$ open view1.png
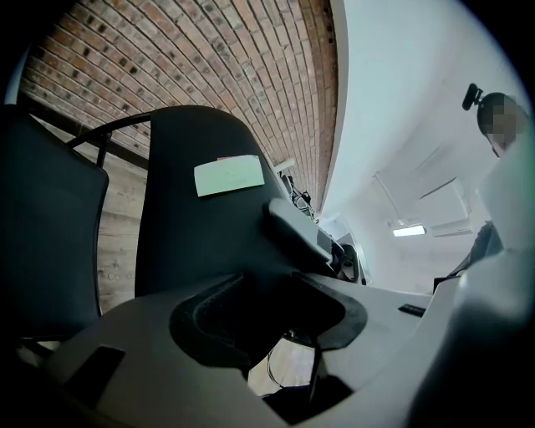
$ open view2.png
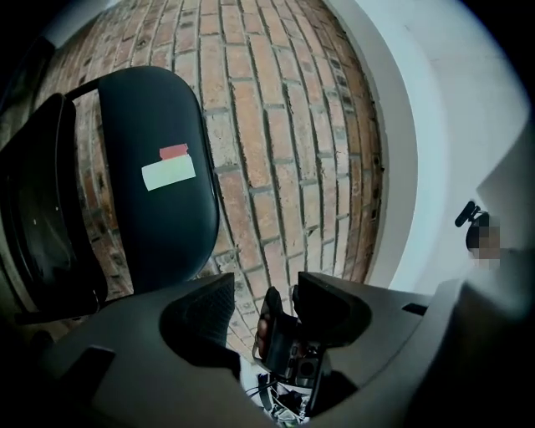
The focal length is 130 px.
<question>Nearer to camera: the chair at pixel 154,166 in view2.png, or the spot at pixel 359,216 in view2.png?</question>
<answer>chair at pixel 154,166 in view2.png</answer>
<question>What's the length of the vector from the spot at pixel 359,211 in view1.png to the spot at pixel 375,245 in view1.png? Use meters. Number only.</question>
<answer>1.062</answer>
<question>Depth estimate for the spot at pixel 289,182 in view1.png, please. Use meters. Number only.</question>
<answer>1.110</answer>
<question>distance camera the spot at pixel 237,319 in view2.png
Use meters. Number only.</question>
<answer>0.329</answer>
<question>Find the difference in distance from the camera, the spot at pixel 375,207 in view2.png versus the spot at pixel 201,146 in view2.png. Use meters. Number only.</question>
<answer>0.192</answer>
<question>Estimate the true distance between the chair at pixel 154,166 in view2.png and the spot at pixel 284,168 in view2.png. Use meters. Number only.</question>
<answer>0.223</answer>
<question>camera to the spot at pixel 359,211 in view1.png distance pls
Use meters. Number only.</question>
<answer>3.088</answer>
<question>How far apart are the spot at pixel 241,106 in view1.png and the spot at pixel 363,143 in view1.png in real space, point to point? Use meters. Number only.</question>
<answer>1.270</answer>
